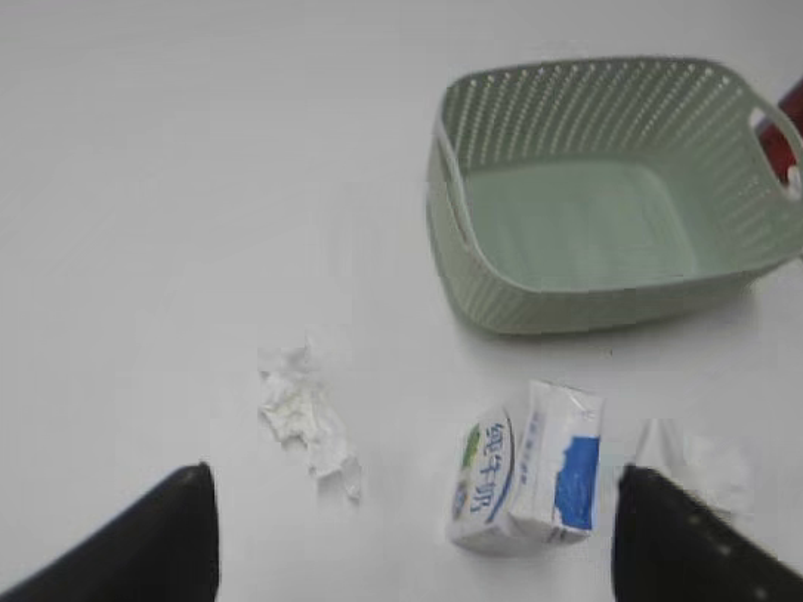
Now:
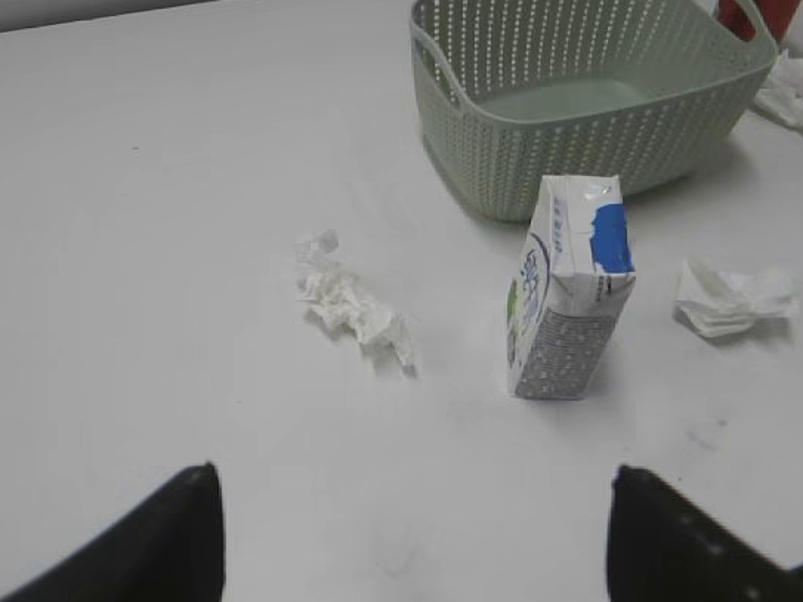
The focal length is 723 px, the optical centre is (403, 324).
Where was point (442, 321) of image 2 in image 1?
[400, 443]
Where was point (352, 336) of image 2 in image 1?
[303, 446]
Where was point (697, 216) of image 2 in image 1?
[683, 361]
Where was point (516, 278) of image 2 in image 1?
[481, 430]
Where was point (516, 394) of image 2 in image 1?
[454, 542]
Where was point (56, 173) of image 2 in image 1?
[23, 174]
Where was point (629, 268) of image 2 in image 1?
[586, 524]
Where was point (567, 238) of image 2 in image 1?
[535, 465]
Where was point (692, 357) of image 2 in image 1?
hidden
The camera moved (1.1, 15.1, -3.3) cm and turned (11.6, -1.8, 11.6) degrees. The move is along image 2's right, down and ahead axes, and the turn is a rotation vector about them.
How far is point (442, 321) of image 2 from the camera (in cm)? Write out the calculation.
Same point in image 1: (400, 443)
Lens distortion: small
Corrected for the turn = (400, 443) rotated by (-11.6, 1.8, -11.6) degrees = (464, 596)
Parallax in y = 596 - 321 = 275 px
Pixels from centre = 596 - 324 = 272 px
Depth = (focal length × move down - pixels from centre × move ahead) / parallax = (723 × 15.1 - 272 × (-3.3)) / 275 = (10917.3 - (-897.6)) / 275 = 11814.9 / 275 = 43.0 cm
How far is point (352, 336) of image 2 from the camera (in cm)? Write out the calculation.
Same point in image 1: (303, 446)
Lens distortion: small
Corrected for the turn = (303, 446) rotated by (-11.6, 1.8, -11.6) degrees = (364, 619)
Parallax in y = 619 - 336 = 283 px
Pixels from centre = 619 - 324 = 295 px
Depth = (focal length × move down - pixels from centre × move ahead) / parallax = (723 × 15.1 - 295 × (-3.3)) / 283 = (10917.3 - (-973.5)) / 283 = 11890.8 / 283 = 42.0 cm
